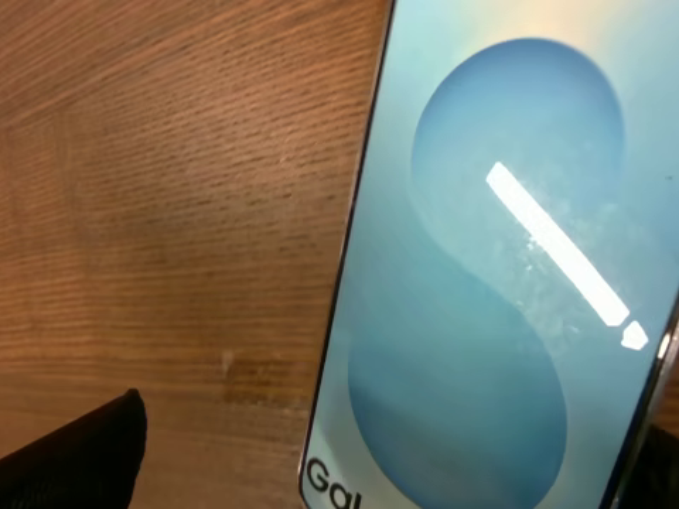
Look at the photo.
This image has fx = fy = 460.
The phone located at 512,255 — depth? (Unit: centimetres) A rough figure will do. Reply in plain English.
The distance from the camera to the phone located at 512,255 is 9 cm.
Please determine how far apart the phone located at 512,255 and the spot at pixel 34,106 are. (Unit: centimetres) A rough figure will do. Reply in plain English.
The 3D distance between the phone located at 512,255 and the spot at pixel 34,106 comes to 18 cm.
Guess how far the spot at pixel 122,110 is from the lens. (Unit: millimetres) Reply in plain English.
The spot at pixel 122,110 has a depth from the camera of 156 mm.
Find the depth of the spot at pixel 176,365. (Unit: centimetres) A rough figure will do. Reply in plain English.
From the viewpoint of this photo, the spot at pixel 176,365 is 16 cm away.
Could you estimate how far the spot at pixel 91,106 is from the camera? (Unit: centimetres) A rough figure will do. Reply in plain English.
The spot at pixel 91,106 is at a depth of 16 cm.
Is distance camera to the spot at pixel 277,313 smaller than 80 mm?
no
